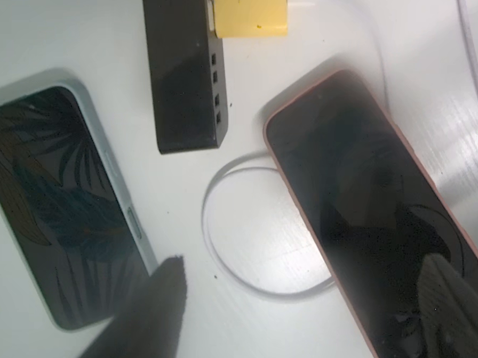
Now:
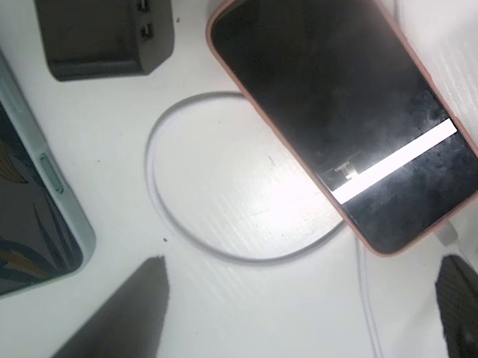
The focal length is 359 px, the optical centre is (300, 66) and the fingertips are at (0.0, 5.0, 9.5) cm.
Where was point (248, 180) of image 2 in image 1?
[281, 226]
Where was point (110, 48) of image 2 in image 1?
[197, 132]
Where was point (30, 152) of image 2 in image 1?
[122, 207]
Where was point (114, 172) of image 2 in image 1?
[179, 221]
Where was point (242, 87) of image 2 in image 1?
[280, 167]
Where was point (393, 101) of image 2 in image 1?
[387, 181]
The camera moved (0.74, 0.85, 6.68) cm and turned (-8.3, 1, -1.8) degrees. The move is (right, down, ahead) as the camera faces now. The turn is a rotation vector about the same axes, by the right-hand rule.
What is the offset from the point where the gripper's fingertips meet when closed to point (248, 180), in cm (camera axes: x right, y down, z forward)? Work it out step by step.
In image 1: (281, 226)
Lens distortion: small
With the camera's turn undone = (281, 226) rotated by (8.3, -1, 1.8) degrees = (272, 166)
Shift in x = 272 − 248 = 24 px
Pixels from centre = 272 − 300 = -28 px
Depth = (focal length × move right − pixels from centre × move ahead) / shift = (359 × 0.74 − (-28) × 6.68) / 24 = (265.66 − (-187.04)) / 24 = 452.7 / 24 = 18.9 cm
Right of the camera ≈ -2.7 cm
Down from the camera ≈ 5.7 cm
Offset = (right, down, depth) − fingertips = (-2.7, 5.7, 18.9) − (0.0, 5.0, 9.5) = (-2.7, 0.7, 9.4) cm
Between the fingers? no
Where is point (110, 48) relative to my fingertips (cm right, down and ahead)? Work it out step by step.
In image 1: (197, 132)
Lens distortion: small
With the camera's turn undone = (197, 132) rotated by (8.3, -1, 1.8) degrees = (191, 76)
Shift in x = 191 − 110 = 81 px
Pixels from centre = 191 − 300 = -109 px
Depth = (focal length × move right − pixels from centre × move ahead) / shift = (359 × 0.74 − (-109) × 6.68) / 81 = (265.66 − (-728.12)) / 81 = 993.78 / 81 = 12.3 cm
Right of the camera = (x − centre x) × depth / focal length = (110 − 300) × 12.3 / 359 = -6.5 cm
Down from the camera = (y − centre y) × depth / focal length = (48 − 66) × 12.3 / 359 = -0.6 cm
Offset = (right, down, depth) − fingertips = (-6.5, -0.6, 12.3) − (0.0, 5.0, 9.5) = (-6.5, -5.6, 2.8) cm
Between the fingers? no
